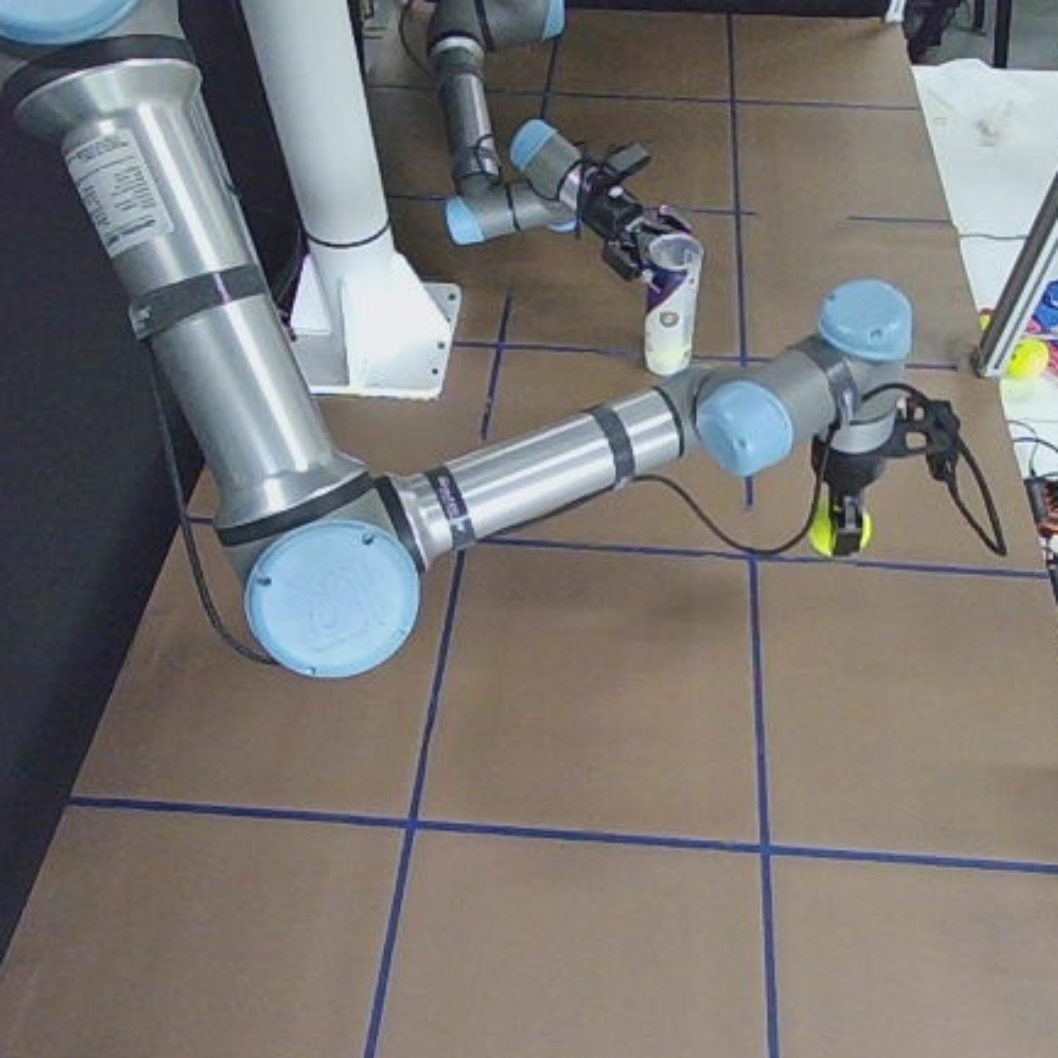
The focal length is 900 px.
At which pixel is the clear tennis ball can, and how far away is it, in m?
(675, 267), 1.288 m
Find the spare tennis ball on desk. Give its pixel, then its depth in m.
(1027, 360), 1.545 m
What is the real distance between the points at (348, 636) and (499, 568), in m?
0.604
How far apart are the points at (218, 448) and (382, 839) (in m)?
0.555
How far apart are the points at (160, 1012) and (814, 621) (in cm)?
86.6
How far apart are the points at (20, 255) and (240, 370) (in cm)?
59.3
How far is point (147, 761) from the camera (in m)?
1.064
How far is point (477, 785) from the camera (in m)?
1.050
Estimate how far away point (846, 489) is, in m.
0.907
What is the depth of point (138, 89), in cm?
54.1
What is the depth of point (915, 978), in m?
0.931
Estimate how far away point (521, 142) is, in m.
1.323
